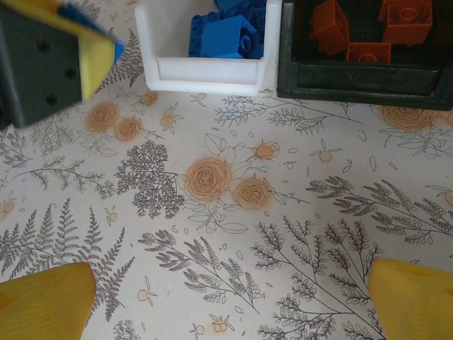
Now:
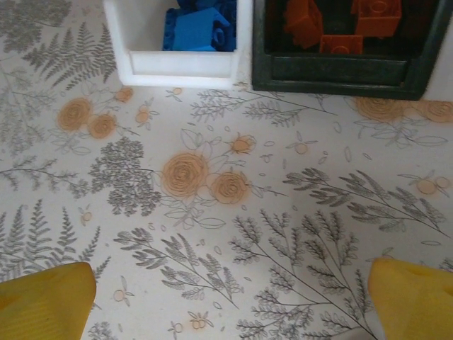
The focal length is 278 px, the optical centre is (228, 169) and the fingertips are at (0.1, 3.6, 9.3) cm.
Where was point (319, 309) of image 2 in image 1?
[341, 319]
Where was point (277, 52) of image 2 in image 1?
[303, 60]
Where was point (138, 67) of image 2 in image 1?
[164, 73]
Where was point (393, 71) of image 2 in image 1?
[423, 80]
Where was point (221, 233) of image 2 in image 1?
[244, 238]
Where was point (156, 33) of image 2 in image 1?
[182, 40]
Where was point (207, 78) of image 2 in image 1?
[232, 85]
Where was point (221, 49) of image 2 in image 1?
[247, 56]
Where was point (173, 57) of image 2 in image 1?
[199, 63]
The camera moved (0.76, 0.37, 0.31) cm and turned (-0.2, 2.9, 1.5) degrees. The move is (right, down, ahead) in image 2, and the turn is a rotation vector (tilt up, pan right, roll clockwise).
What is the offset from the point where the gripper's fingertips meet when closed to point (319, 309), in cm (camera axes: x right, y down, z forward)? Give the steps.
Match in image 1: (341, 319)
Lens distortion: small
Corrected for the turn = (341, 319) rotated by (0.2, -2.9, -1.5) degrees = (328, 312)
Parallax in x = 328 - 319 = 9 px, too small to triangulate
Depth by eye ≈ 17.6 cm
Right of the camera = (x - centre x) · depth / focal length = (319 - 228) · 17.6 / 278 = 5.8 cm
Down from the camera = (y - centre y) · depth / focal length = (309 - 169) · 17.6 / 278 = 8.9 cm
From the fingertips = (right, down, depth) - fingertips = (5.8, 8.9, 17.6) - (0.1, 3.6, 9.3) = (5.7, 5.3, 8.3) cm
Would closing now pinch that exact spot? no
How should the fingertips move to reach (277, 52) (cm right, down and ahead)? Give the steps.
Match in image 1: (303, 60)
Lens distortion: small
Corrected for the turn = (303, 60) rotated by (0.2, -2.9, -1.5) degrees = (285, 58)
Parallax in x = 285 - 277 = 8 px, too small to triangulate
Depth by eye ≈ 21.8 cm
Right of the camera = (x - centre x) · depth / focal length = (277 - 228) · 21.8 / 278 = 3.8 cm
Down from the camera = (y - centre y) · depth / focal length = (52 - 169) · 21.8 / 278 = -9.2 cm
From the fingertips = (right, down, depth) - fingertips = (3.8, -9.2, 21.8) - (0.1, 3.6, 9.3) = (3.7, -12.8, 12.5) cm
Would closing now pinch that exact spot? no
